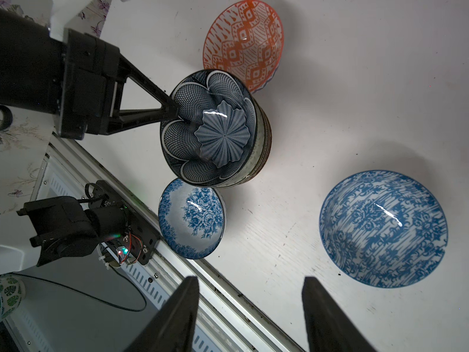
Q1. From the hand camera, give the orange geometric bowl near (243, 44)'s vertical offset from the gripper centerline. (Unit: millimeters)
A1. Target offset 120 mm up.

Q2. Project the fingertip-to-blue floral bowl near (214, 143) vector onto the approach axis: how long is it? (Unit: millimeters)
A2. 174 mm.

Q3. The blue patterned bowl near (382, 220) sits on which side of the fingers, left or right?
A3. I'd say right.

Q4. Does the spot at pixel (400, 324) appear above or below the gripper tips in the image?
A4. The spot at pixel (400, 324) appears below the gripper tips in the image.

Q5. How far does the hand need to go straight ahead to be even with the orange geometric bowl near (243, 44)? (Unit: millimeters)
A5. 297 mm from the fingertips.

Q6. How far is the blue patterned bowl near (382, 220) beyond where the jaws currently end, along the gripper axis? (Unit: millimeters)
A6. About 136 mm, forward only.

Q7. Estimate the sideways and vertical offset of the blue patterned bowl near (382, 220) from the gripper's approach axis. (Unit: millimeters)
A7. It's 170 mm to the right and 70 mm down in the gripper's frame.

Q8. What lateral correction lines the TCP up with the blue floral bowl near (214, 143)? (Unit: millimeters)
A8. That's 41 mm to the left.

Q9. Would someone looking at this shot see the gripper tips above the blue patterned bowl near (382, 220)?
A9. No.

